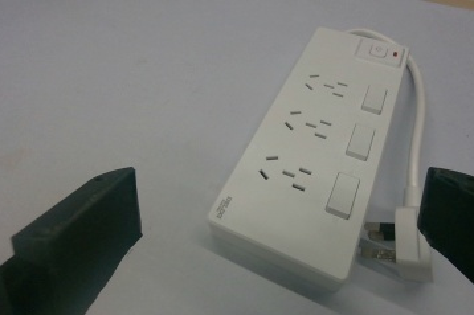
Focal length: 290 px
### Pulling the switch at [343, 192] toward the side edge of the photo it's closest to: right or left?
right

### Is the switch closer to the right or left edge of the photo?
right

